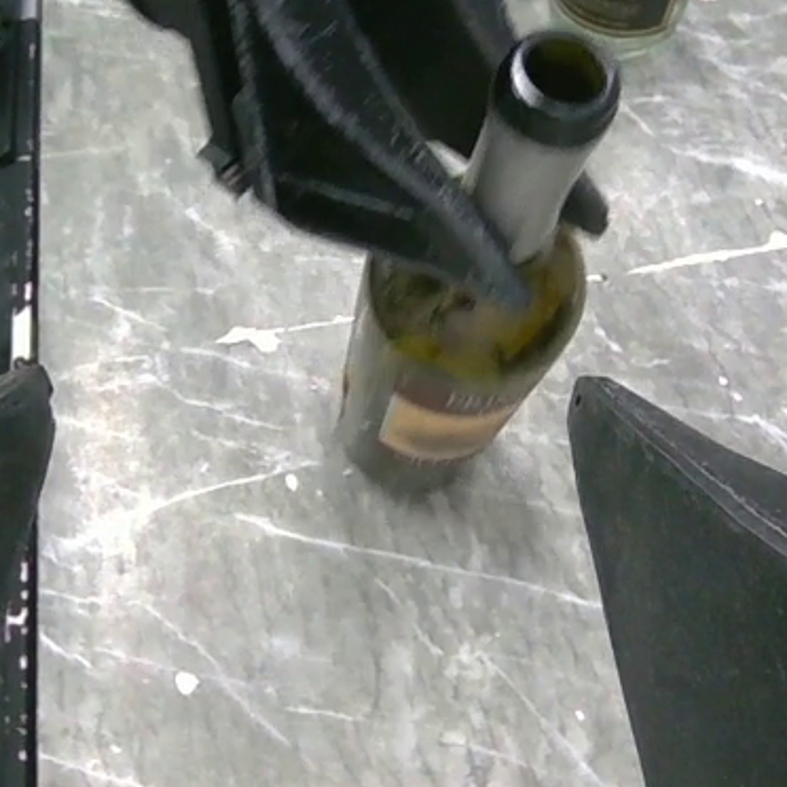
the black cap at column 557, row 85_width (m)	0.028
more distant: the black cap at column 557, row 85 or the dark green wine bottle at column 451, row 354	dark green wine bottle
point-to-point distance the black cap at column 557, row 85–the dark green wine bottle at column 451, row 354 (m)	0.105
